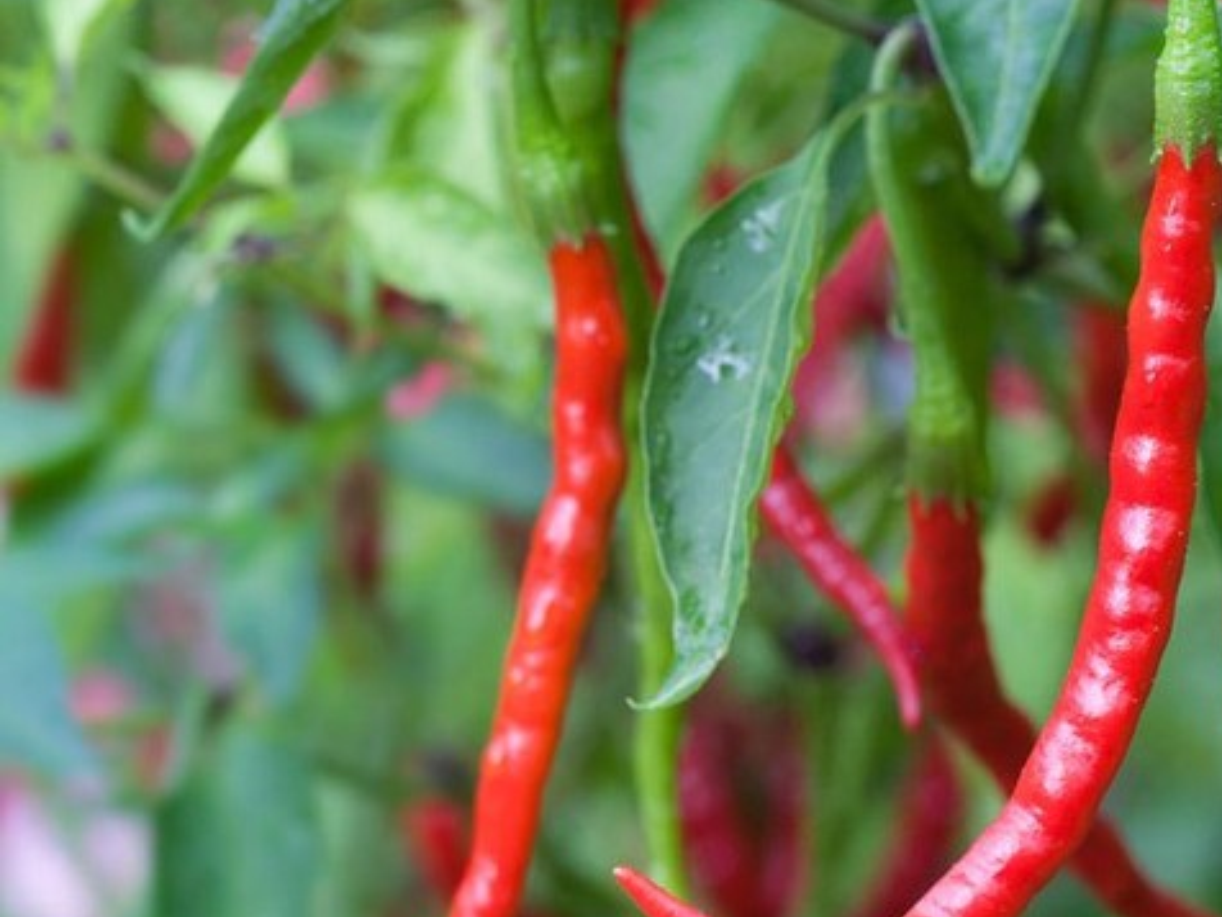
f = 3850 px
lens-to-point at (740, 317) distance: 50.5 centimetres.
more distant of the green stem of pepper @ (930, 281) / the point at (697, 60): The point at (697, 60).
viewer distance to the point at (735, 47): 63.0 centimetres.
the point at (555, 543) depth (from camera): 52.6 centimetres.
the point at (735, 47)–the green stem of pepper @ (930, 281) distance: 11.1 centimetres.
